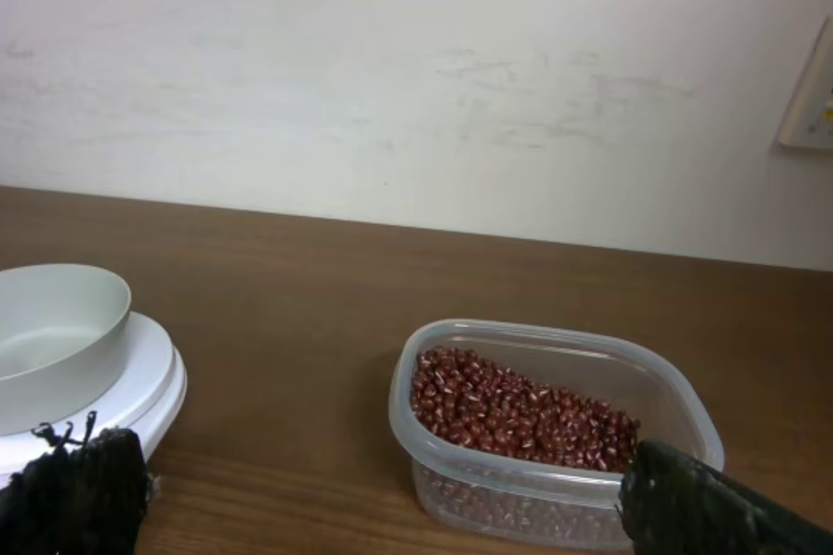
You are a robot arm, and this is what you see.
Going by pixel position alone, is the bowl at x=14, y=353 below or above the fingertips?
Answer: In the image, the bowl at x=14, y=353 is above the fingertips.
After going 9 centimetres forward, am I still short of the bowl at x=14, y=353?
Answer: yes
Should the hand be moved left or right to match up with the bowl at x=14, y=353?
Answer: Left, no doubt.
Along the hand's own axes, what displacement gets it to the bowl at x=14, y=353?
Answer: It's 24.1 centimetres to the left, 10.5 centimetres down and 19.3 centimetres forward in the gripper's frame.
